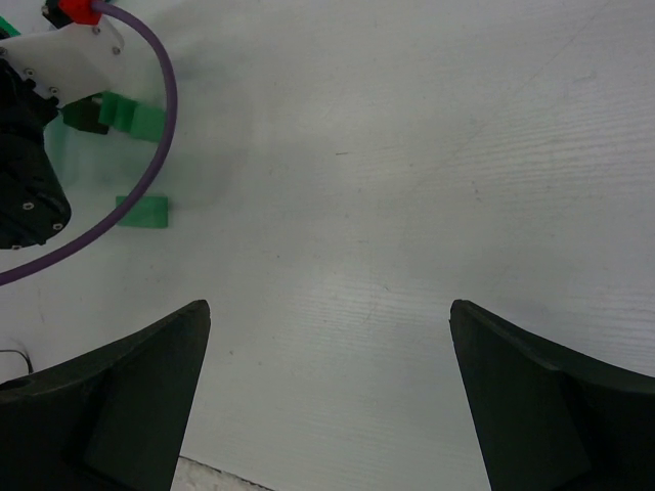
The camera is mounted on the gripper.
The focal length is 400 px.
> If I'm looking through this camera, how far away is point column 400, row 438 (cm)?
27 cm
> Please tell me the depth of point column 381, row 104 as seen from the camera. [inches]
10 in
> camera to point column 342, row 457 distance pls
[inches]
12 in
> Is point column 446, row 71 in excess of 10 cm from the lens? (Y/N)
Y
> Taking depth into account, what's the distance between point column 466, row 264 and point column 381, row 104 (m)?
0.12 m
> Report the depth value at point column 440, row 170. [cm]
25 cm
